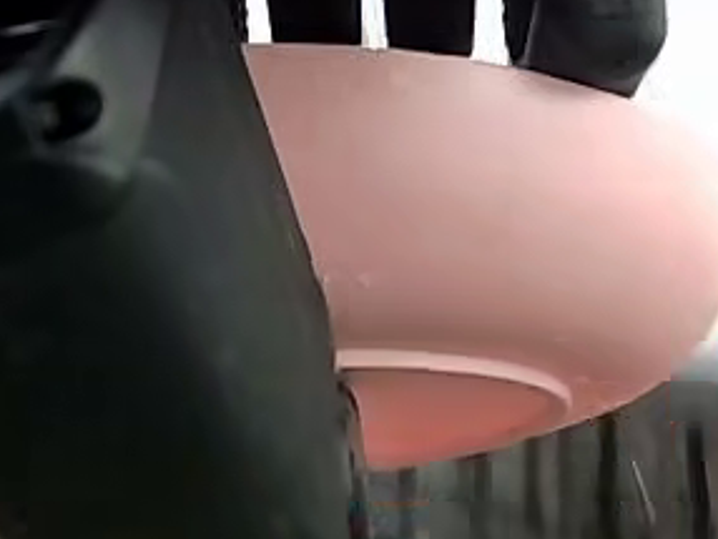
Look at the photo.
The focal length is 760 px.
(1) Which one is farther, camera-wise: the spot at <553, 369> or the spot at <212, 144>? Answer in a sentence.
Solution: Comparing the spot at <553, 369> with the spot at <212, 144>, the object at greater depth is the spot at <553, 369>.
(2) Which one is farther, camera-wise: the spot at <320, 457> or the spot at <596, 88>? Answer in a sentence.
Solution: Comparing the spot at <320, 457> with the spot at <596, 88>, the object at greater depth is the spot at <596, 88>.
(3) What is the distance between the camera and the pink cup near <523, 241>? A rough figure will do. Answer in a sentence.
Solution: The depth of the pink cup near <523, 241> is 10 cm.
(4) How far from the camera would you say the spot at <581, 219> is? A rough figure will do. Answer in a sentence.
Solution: The estimated depth of the spot at <581, 219> from the camera is 10 cm.
